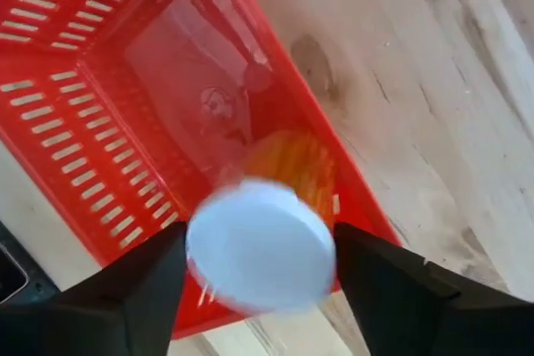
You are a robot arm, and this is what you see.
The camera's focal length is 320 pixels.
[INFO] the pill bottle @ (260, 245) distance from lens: 9.5 centimeters
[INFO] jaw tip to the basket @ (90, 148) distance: 9.7 centimeters
